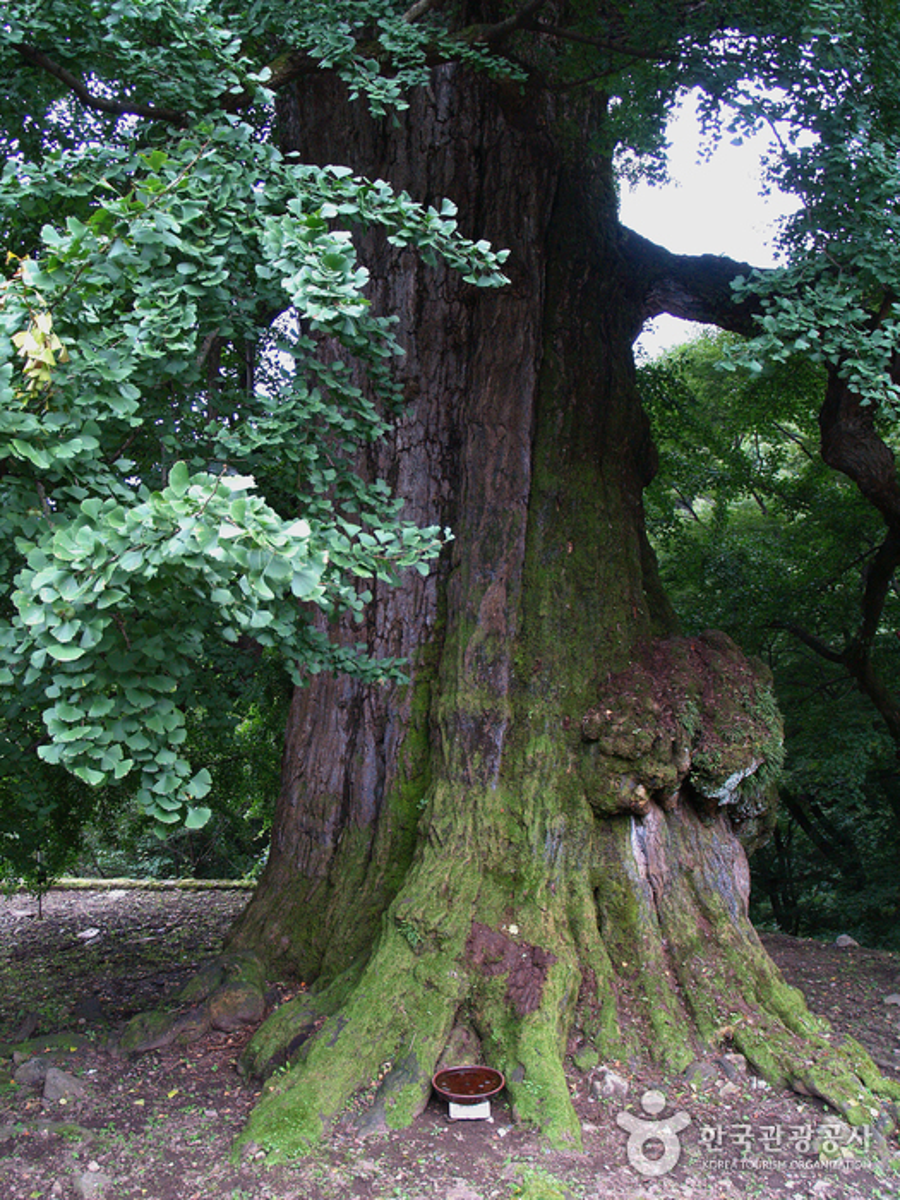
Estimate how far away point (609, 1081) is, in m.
3.492
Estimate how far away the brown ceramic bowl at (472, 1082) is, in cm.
335.7
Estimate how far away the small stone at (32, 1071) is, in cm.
367.6
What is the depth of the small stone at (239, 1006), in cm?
407.4
